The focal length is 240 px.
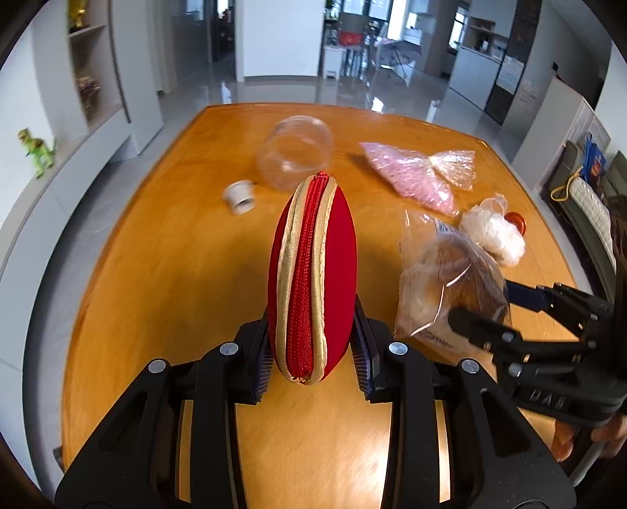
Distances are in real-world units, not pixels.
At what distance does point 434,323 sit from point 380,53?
4.25 m

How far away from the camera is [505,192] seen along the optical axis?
0.36 m

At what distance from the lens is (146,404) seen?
4.5 centimetres

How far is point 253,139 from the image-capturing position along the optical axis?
357 millimetres

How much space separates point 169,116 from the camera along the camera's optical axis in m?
1.42

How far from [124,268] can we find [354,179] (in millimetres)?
298

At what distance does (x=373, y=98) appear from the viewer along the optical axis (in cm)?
203.2

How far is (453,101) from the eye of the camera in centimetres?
268.1

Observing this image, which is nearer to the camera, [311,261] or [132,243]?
[311,261]

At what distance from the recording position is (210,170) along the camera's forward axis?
30.0 centimetres

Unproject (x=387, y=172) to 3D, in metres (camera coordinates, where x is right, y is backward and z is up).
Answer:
(0.092, -0.289, 0.104)

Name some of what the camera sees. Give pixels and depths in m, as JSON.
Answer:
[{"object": "wooden table", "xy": [157, 274], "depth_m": 0.202}, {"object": "red zippered pouch", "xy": [310, 270], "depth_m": 0.076}]

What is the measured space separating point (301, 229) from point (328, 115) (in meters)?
0.45

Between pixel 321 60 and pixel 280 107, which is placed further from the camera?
pixel 321 60

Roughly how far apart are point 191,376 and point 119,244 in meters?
0.25

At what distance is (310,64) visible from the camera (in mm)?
2063

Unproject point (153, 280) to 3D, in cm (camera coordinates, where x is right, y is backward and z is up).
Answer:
(-15.7, -19.7, -2.6)

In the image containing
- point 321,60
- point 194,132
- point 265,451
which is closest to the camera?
point 265,451
